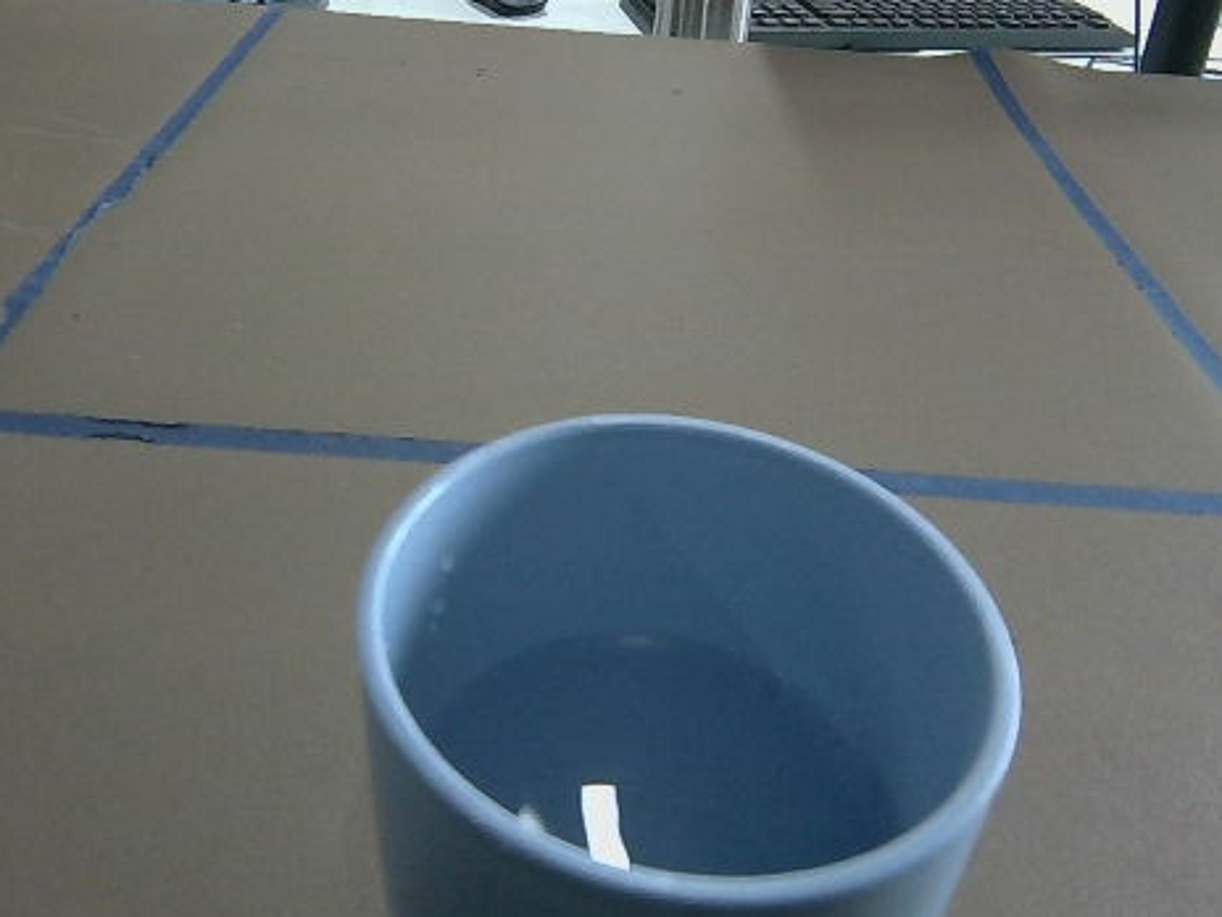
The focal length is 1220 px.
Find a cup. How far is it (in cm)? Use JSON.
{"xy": [691, 681], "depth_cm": 20.0}
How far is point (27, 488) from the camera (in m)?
0.317
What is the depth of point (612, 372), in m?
0.388
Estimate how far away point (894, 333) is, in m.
0.423
